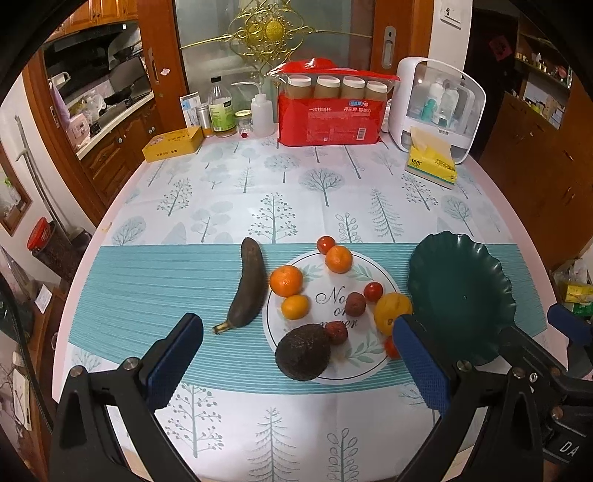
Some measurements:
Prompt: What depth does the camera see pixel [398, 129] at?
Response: 517 mm

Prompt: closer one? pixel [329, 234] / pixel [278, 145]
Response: Pixel [329, 234]

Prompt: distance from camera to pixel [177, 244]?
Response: 374 mm

